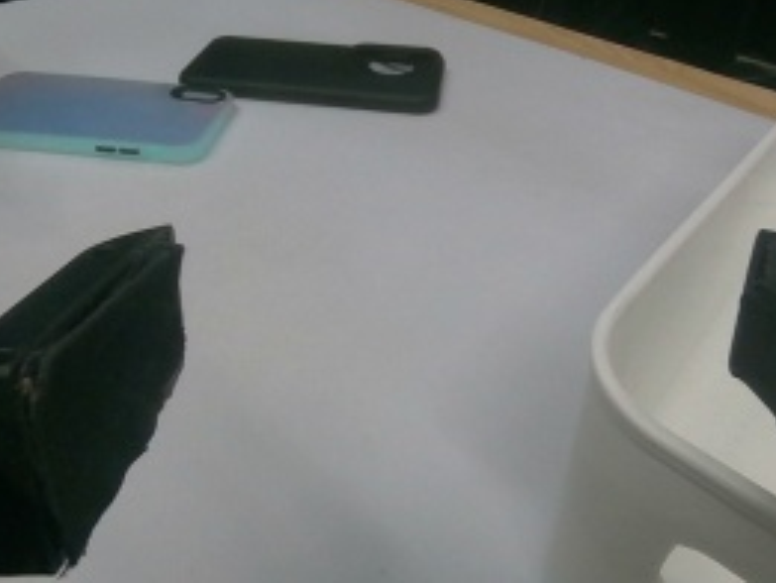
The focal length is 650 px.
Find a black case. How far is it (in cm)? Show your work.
Pixel: (313, 72)
Edge pixels: (186, 67), (441, 81)
Span in pixels = √((441 − 186)² + (81 − 67)²) = 255 px
True span ≈ 16.5 cm
Distance = focal length × true span ÷ span in pixels = 650 × 16.5 ÷ 255 = 42.1 cm
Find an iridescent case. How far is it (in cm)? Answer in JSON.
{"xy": [90, 117], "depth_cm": 36.0}
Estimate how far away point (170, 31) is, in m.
0.489
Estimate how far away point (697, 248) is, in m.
0.157
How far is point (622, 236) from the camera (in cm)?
29.9
